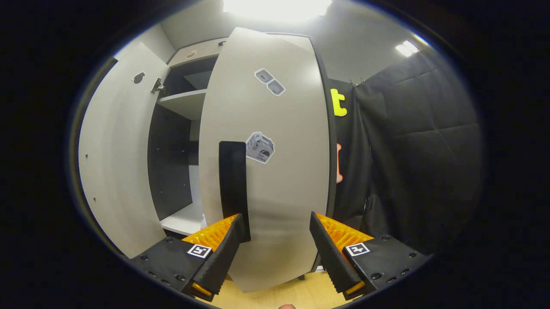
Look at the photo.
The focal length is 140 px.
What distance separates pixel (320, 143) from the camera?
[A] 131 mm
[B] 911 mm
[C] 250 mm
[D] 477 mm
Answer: [C]
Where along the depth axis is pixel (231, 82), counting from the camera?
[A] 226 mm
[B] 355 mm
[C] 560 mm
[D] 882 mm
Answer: [A]
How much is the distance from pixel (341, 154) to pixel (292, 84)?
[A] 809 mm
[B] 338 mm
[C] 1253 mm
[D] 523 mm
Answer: [A]
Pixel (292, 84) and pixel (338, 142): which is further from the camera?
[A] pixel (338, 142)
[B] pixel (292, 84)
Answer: [A]
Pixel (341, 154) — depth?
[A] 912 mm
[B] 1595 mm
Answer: [A]
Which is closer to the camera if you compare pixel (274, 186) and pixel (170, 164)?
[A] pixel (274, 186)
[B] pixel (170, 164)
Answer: [A]
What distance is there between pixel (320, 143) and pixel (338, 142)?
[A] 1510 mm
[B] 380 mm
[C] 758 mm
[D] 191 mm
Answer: [C]
